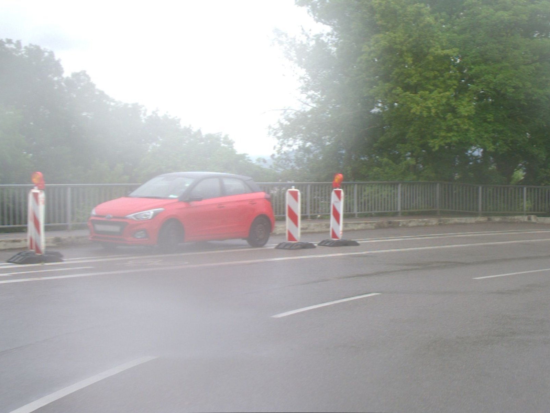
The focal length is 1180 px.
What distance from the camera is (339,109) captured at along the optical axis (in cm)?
4073

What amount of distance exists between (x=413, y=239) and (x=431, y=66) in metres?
10.1

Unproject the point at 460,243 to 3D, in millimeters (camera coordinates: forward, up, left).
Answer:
(25569, -795, -4030)

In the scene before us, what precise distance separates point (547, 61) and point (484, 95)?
387cm

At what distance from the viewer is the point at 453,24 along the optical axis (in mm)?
39061

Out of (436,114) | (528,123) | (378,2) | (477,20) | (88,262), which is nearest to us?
(88,262)

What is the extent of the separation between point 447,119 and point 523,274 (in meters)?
16.9

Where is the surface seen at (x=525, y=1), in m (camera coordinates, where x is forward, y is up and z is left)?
(40.94, 7.10, -8.71)

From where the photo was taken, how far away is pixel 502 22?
35.1m

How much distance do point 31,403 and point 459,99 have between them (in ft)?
92.1

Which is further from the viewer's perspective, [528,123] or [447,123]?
[528,123]

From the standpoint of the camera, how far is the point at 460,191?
38.4 m

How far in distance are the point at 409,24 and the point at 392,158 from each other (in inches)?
241

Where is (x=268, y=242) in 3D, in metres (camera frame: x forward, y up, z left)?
(23.33, -0.71, 0.12)

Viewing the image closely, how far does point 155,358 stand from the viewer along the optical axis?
394 inches

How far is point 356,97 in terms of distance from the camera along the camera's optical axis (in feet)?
132

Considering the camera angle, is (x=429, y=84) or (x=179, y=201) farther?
(x=429, y=84)

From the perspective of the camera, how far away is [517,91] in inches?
1354

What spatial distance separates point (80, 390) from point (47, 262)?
1101cm

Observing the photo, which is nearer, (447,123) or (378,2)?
(447,123)

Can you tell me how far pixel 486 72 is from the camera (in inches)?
1358

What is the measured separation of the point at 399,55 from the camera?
129 ft

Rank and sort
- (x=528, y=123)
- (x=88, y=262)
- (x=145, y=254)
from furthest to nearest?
(x=528, y=123) > (x=145, y=254) > (x=88, y=262)
